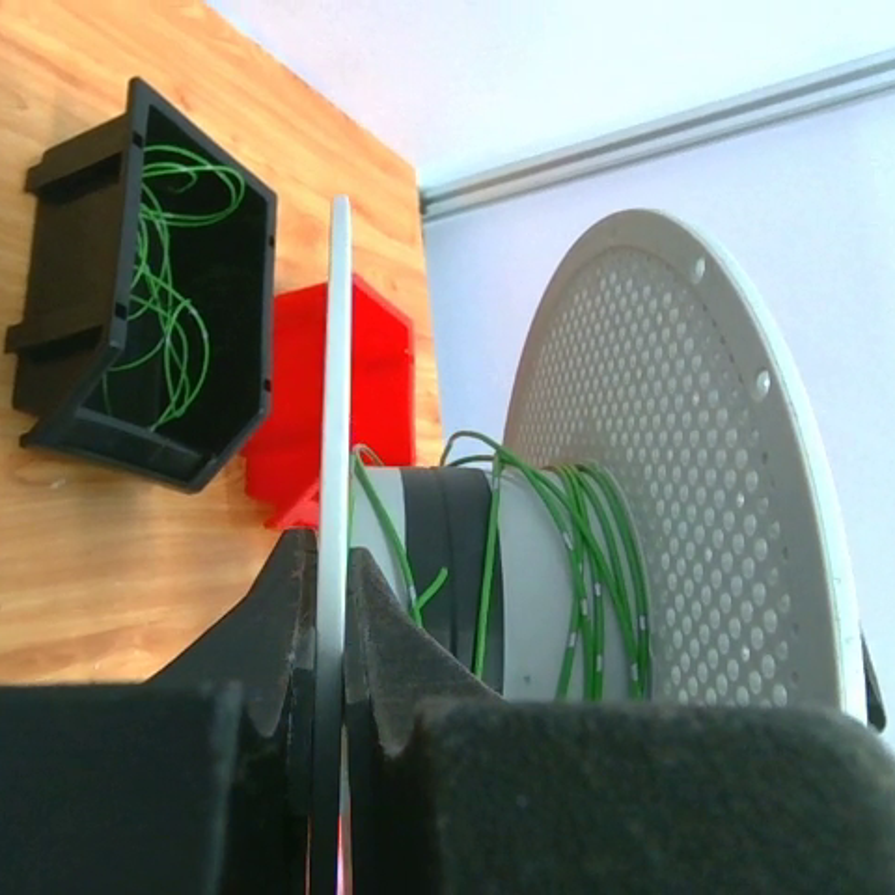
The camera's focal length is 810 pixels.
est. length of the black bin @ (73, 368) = 184 millimeters
